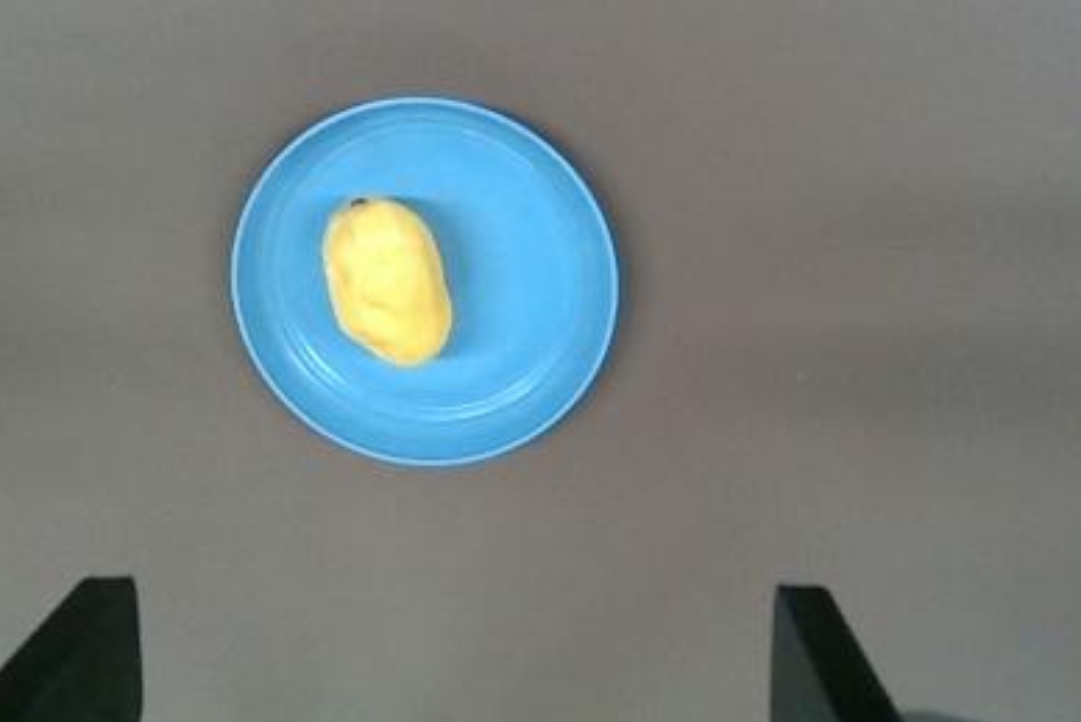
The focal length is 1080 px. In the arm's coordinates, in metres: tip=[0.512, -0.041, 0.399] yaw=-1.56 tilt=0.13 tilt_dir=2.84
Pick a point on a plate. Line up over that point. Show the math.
Plate: at (519, 227)
Spot straight below the gripper: (537, 152)
Gap right in the image ≈ -0.010 m
Gap up in the image ≈ -0.041 m
Image right, in the arm's axes = (cos(yaw), sin(yaw)) = (cos(-1.56), sin(-1.56)) = (0.011, -1.000)
Image up, in the arm's axes = (-sin(yaw), cos(yaw)) = (1.000, 0.011)
Move = gap right * image right + gap up * image up = -0.010 * (0.011, -1.000) + (-0.041) * (1.000, 0.011) = (-0.041, 0.010) m
Goal = tip + move = (0.512, -0.041) + (-0.041, 0.010) = (0.471, -0.031) m
Length of the move = sqrt((-0.041)^2 + 0.010^2) = 0.042 m
Already lined up (within 0.02 m)? 0.042 >= 0.02, so no
